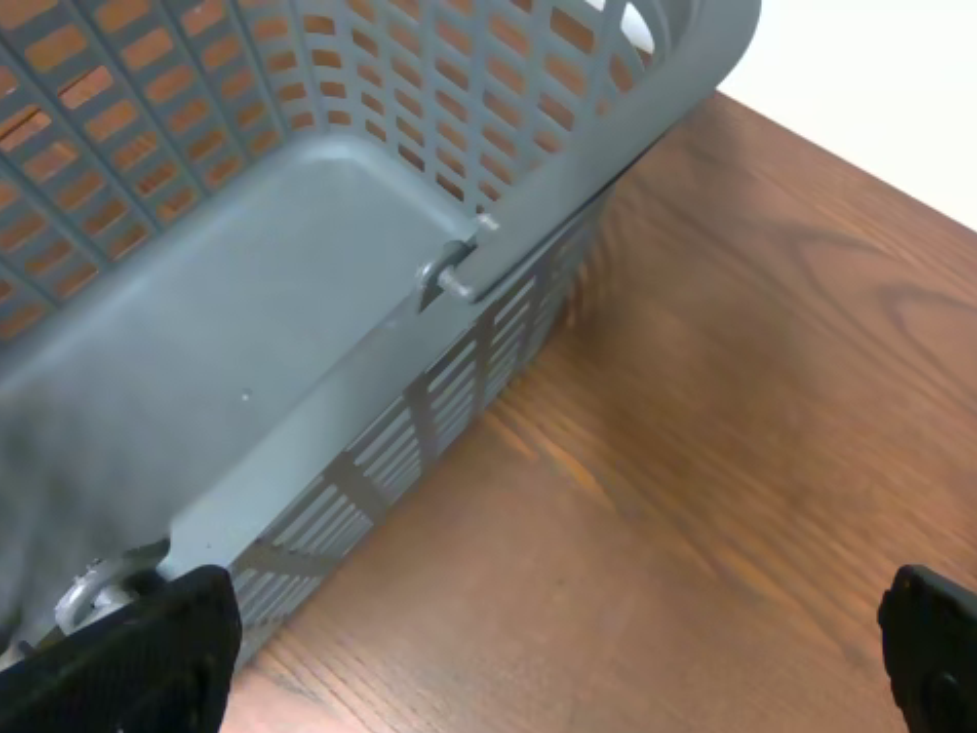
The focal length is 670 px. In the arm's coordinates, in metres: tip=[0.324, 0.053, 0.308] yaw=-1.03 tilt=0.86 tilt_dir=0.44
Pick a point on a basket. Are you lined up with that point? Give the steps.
Basket: pixel (304, 245)
Where the gripper would land if lowered vertically: (489, 642)
Error right in the picture ≈ -0.135 m
Error up in the picture ≈ 0.244 m
Picture right, in the arm's axes = (cos(yaw), sin(yaw)) = (cos(-1.03), sin(-1.03)) = (0.515, -0.857)
Picture up, in the arm's axes = (-sin(yaw), cos(yaw)) = (0.857, 0.515)
Move = error right * picture right + error up * picture up = -0.135 * (0.515, -0.857) + 0.244 * (0.857, 0.515) = (0.140, 0.241) m
Goal = tip + move = (0.324, 0.053) + (0.140, 0.241) = (0.464, 0.294) m
Length of the move = sqrt(0.140^2 + 0.241^2) = 0.279 m
Lined up (within 0.02 m)? 0.279 >= 0.02, so no
